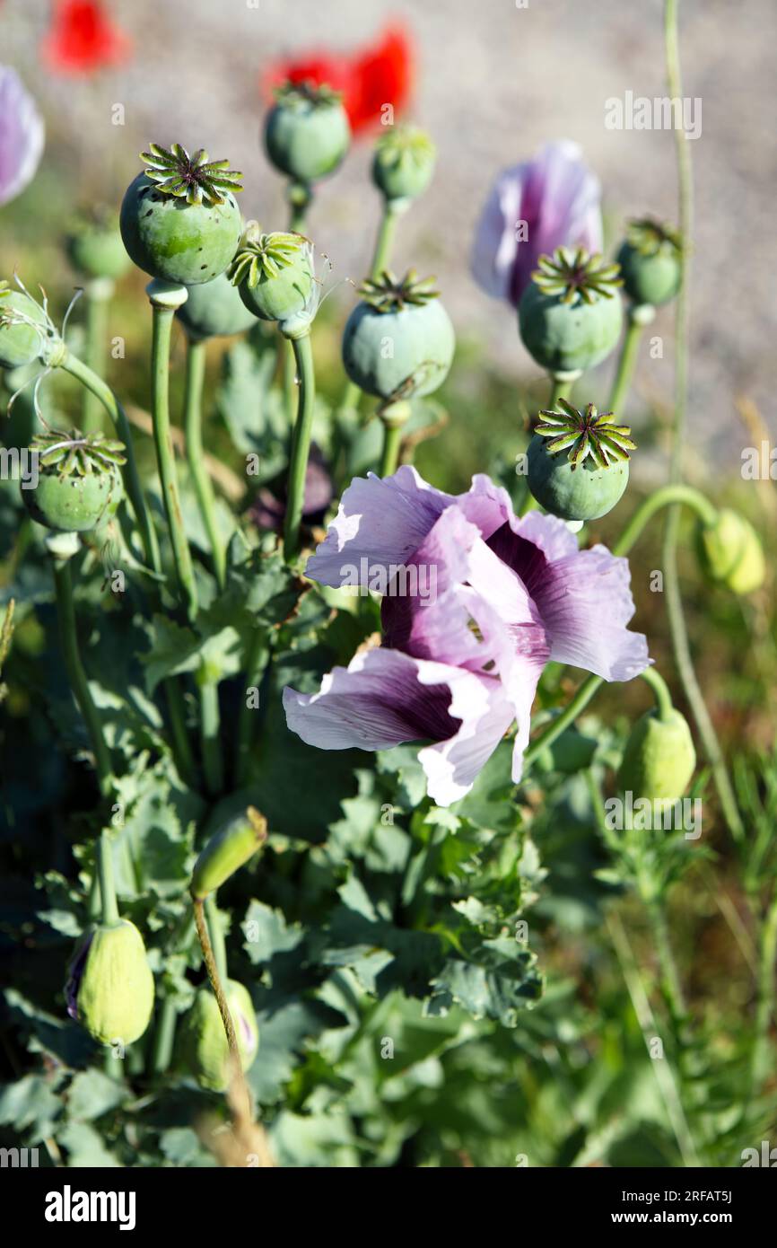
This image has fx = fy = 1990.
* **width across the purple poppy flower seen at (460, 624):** 10.3 centimeters
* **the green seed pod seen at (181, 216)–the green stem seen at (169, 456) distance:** 8.8 centimeters
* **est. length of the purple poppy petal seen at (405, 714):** 6.4 centimeters
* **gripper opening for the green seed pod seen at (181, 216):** 3.4 centimeters
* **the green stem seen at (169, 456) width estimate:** 0.5 centimeters
